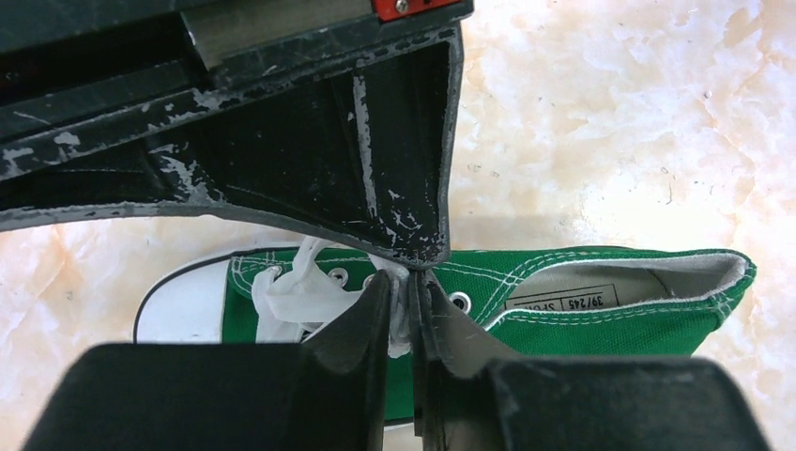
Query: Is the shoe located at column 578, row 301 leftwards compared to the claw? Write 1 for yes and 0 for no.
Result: 0
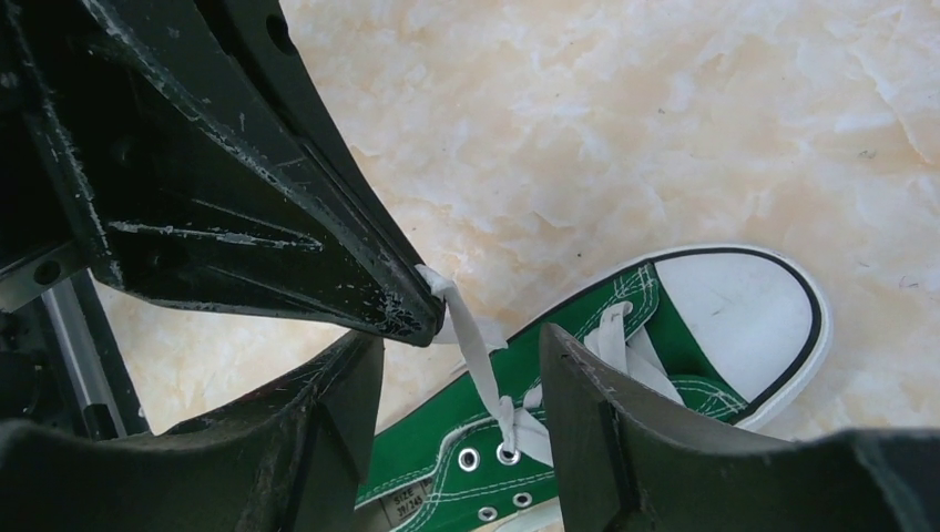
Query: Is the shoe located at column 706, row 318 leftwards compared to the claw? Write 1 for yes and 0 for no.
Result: 0
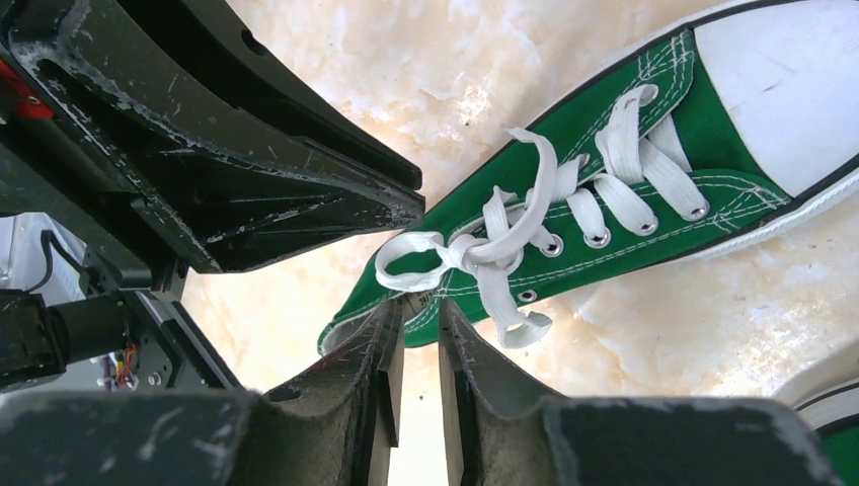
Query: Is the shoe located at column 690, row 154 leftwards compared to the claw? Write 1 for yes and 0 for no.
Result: 0
